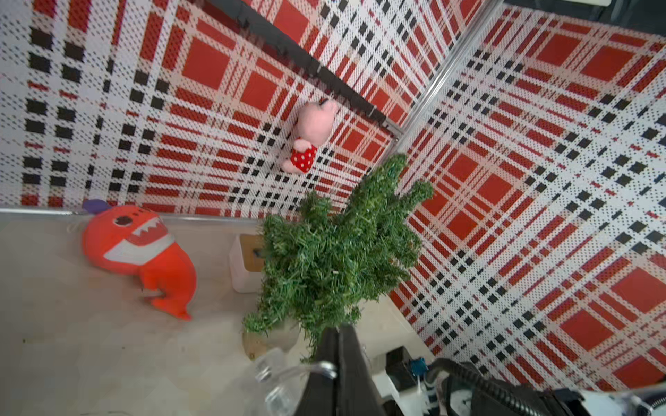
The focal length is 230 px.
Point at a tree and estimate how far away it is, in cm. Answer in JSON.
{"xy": [338, 259], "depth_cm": 33.3}
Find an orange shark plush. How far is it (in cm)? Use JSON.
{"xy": [130, 244], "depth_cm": 37.3}
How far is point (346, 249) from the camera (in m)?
0.346
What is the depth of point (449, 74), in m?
0.821
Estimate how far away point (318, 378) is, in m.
0.066
